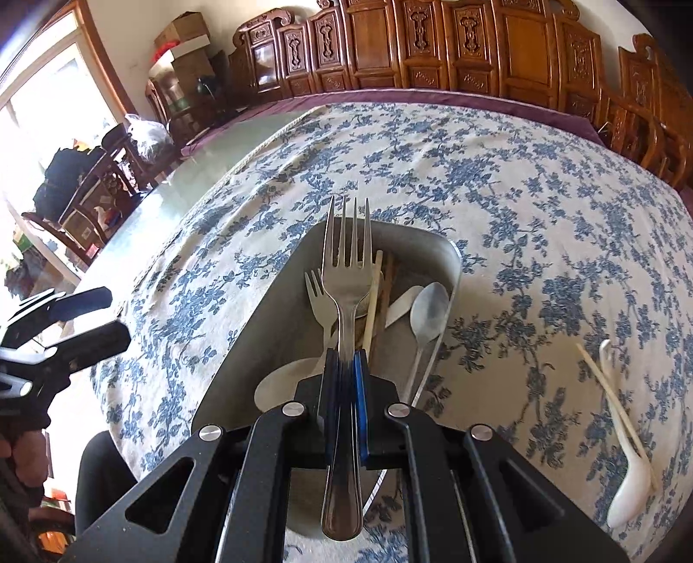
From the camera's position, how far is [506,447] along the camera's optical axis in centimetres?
5.7

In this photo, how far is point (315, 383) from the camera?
9.8 centimetres

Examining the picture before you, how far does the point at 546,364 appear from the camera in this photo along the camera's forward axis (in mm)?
156

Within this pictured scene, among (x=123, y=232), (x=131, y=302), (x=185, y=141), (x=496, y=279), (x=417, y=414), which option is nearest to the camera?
(x=417, y=414)

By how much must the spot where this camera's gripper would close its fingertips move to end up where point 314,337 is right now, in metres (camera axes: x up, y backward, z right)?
(0.000, -0.086, -0.026)

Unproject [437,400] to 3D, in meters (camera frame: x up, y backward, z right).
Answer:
(-0.075, -0.167, 0.064)

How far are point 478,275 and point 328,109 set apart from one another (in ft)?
1.862

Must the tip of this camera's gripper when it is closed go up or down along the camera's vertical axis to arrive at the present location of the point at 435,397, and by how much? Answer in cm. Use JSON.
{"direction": "down", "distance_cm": 3.7}

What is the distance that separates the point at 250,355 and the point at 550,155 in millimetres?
494

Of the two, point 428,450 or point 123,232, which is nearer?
point 428,450

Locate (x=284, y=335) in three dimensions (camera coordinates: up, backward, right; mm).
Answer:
(-35, -210, -49)

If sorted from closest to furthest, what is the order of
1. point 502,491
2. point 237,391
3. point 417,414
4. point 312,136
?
1. point 502,491
2. point 417,414
3. point 237,391
4. point 312,136

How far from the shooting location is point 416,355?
0.613 ft

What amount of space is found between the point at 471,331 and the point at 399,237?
9.2 centimetres

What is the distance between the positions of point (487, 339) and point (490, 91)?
3.749 ft

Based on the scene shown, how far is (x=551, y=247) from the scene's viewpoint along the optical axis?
0.681 ft

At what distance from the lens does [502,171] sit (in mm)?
285

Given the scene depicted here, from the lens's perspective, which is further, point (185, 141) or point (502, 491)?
point (185, 141)

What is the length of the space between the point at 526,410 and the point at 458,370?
0.205ft

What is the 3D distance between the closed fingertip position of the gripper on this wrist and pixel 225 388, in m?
0.094

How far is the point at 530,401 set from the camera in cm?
14.6

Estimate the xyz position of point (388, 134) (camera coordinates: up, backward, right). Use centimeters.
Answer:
(27.5, -40.1, 7.5)

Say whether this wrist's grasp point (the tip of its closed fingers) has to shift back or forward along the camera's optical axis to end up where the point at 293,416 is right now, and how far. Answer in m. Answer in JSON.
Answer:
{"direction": "back", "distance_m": 0.054}

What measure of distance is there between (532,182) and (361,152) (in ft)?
0.845

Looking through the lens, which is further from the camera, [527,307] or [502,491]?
[527,307]

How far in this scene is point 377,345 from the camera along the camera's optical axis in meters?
0.195

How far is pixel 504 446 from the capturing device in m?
0.058
